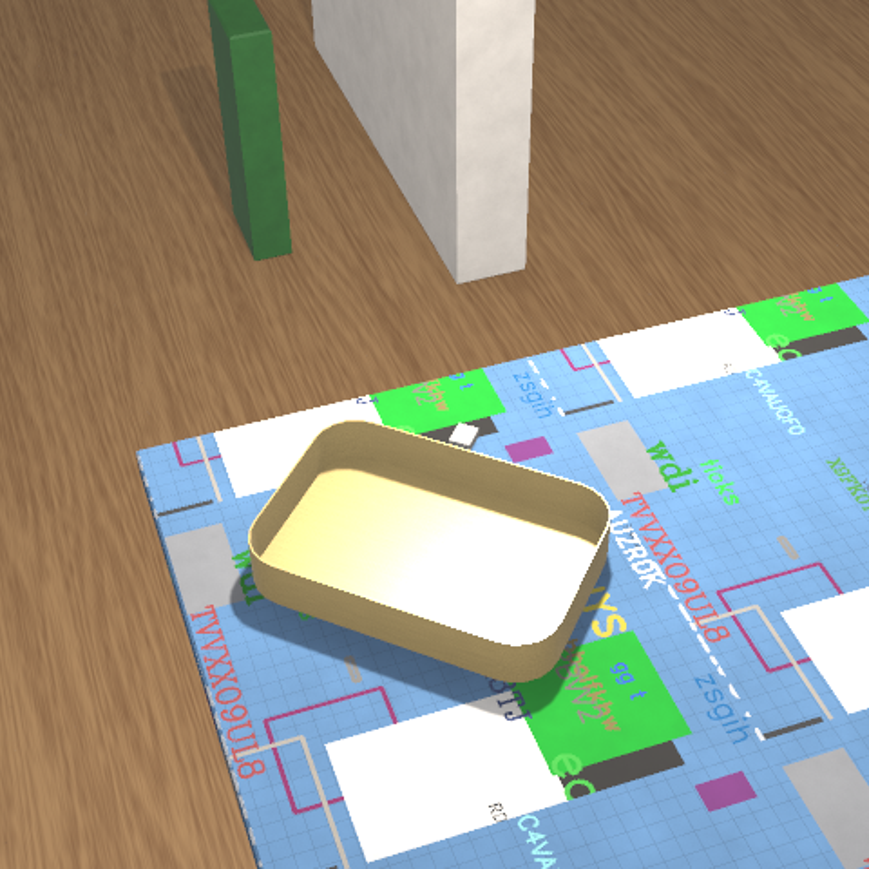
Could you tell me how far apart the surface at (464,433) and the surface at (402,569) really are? 15 cm
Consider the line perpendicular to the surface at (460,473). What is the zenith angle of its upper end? 90 deg
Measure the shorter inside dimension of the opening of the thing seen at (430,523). 16 cm
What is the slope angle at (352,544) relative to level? 0 deg
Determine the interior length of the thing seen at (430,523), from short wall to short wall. 24 cm
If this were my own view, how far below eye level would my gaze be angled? 43 deg
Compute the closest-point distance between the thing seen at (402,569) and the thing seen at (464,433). 2 cm
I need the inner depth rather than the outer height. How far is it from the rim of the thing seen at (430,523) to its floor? 4 cm
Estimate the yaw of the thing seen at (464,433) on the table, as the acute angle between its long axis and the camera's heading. 22 deg
